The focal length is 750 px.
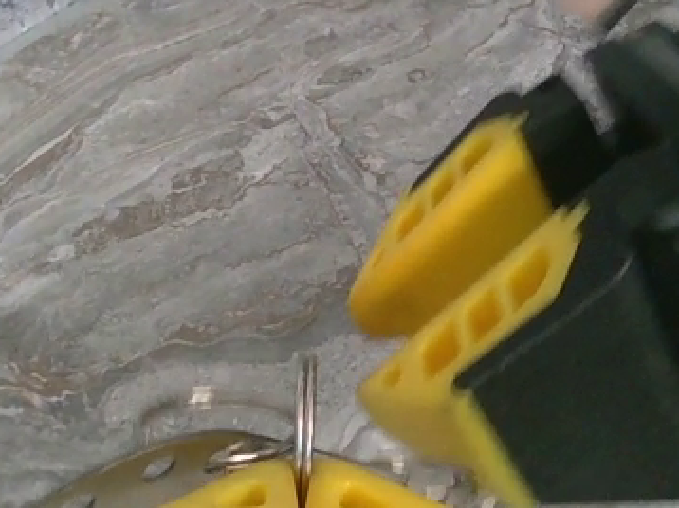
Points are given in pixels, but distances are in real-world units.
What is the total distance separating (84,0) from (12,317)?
0.30m

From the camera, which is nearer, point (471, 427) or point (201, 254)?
point (471, 427)

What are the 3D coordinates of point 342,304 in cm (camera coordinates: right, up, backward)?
(0.1, -2.8, -41.8)

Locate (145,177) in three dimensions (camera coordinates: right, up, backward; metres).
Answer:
(-0.128, 0.050, -0.480)

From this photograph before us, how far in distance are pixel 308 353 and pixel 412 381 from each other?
249 millimetres

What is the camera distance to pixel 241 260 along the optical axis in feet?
1.43

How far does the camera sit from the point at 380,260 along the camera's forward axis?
0.19m

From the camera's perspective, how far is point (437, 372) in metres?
0.15

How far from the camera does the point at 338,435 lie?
373 millimetres

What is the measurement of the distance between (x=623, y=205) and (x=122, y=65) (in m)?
0.49

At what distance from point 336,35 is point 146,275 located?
0.24 m

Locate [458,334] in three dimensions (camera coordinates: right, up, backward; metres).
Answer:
(0.023, -0.016, -0.149)

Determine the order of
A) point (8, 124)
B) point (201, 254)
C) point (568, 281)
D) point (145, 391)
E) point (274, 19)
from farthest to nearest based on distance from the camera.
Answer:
point (274, 19), point (8, 124), point (201, 254), point (145, 391), point (568, 281)

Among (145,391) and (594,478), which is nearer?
(594,478)

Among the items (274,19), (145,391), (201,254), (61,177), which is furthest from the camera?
(274,19)

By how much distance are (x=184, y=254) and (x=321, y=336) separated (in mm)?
100

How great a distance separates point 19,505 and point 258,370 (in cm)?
13.5

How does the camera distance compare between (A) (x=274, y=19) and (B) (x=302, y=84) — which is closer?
(B) (x=302, y=84)

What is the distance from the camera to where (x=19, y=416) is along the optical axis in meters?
0.38

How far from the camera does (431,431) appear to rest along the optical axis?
0.495 feet

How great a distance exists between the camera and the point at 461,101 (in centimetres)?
50.7

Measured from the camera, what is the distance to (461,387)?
13.6 centimetres

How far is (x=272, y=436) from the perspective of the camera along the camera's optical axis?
0.37 m
